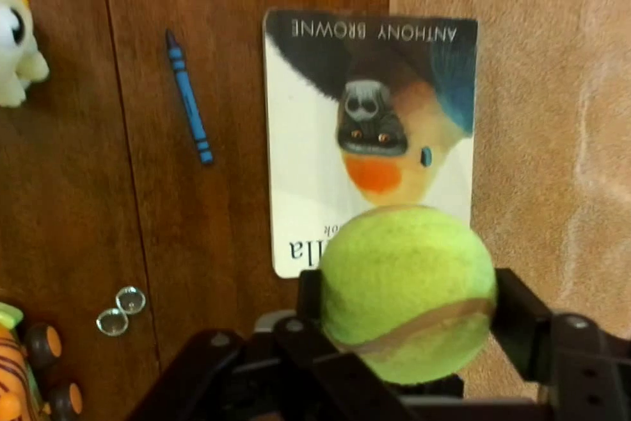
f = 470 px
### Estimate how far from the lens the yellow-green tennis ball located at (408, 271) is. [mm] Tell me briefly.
The yellow-green tennis ball located at (408, 271) sits about 137mm away.

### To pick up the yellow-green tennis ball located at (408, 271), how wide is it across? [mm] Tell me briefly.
Probably around 54mm.

